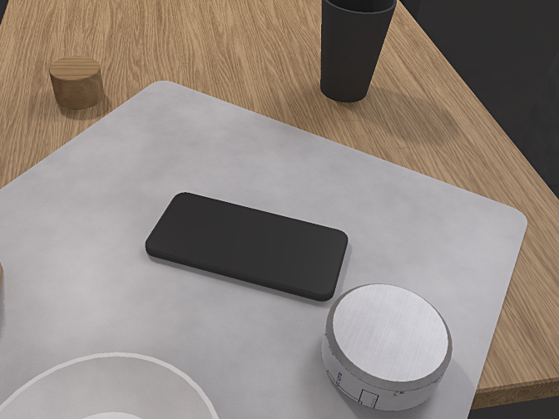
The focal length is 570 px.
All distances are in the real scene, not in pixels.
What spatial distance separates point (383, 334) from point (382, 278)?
87mm

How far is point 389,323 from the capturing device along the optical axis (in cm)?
38.2

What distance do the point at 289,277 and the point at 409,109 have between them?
11.76 inches

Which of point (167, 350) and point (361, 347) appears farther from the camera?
point (167, 350)

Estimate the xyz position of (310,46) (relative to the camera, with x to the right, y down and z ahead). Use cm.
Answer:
(4.1, -21.2, 73.6)

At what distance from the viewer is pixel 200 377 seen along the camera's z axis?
382 millimetres

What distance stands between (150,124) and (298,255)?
0.234m

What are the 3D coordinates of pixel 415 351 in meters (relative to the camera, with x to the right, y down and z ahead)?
(0.088, 0.092, 0.368)

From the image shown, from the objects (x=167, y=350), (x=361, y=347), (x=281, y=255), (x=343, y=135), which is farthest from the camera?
(x=343, y=135)

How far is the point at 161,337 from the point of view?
402 mm

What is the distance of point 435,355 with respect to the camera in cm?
36.7

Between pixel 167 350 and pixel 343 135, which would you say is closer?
pixel 167 350

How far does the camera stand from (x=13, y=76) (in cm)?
63.8

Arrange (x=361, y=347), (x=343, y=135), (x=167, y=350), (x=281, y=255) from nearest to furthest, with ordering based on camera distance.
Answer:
(x=361, y=347) < (x=167, y=350) < (x=281, y=255) < (x=343, y=135)

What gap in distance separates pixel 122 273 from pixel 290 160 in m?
0.204

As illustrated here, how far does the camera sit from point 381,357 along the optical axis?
362mm

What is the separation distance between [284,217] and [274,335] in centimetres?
11.5

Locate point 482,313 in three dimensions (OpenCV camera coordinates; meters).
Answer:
(0.157, 0.080, 0.438)

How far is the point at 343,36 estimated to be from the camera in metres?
0.584

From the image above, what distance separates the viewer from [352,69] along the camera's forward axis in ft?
2.005

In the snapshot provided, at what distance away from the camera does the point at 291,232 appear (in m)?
0.476

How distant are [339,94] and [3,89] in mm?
370
